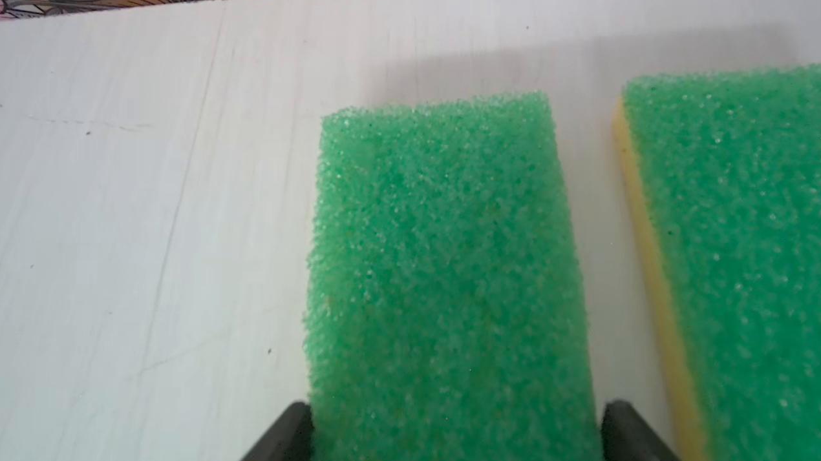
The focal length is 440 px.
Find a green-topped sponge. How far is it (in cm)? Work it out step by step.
Location: (440, 250)
Edge pixels: (306, 317), (586, 317)
Apparent size = 586 − 306 = 280 px
True size ≈ 6.5 cm
Distance from the camera = focal length × true size ÷ apparent size = 440 × 6.5 ÷ 280 = 10.2 cm
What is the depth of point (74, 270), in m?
0.135
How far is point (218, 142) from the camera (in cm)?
15.2
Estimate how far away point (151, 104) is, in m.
0.161
